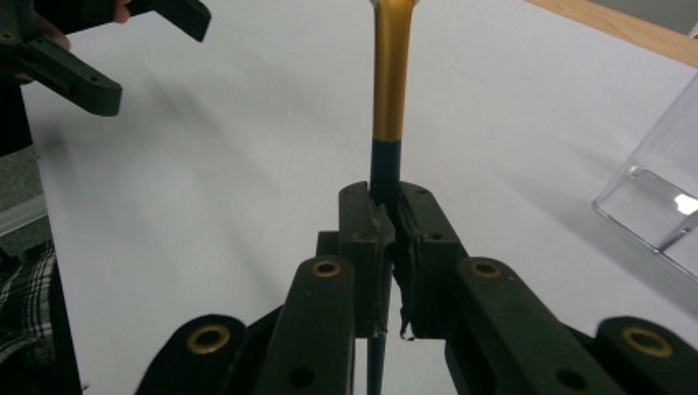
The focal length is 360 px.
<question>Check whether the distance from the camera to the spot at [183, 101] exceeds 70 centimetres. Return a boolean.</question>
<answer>false</answer>
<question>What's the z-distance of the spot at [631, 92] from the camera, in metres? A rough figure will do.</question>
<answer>0.30 metres</answer>
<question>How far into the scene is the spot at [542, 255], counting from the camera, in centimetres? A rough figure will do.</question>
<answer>21 centimetres</answer>
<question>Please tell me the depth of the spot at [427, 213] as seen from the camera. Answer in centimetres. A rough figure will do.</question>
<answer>9 centimetres</answer>
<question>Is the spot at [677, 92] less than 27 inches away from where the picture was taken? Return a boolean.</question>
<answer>true</answer>
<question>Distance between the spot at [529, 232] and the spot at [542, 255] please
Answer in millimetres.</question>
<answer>17 millimetres</answer>
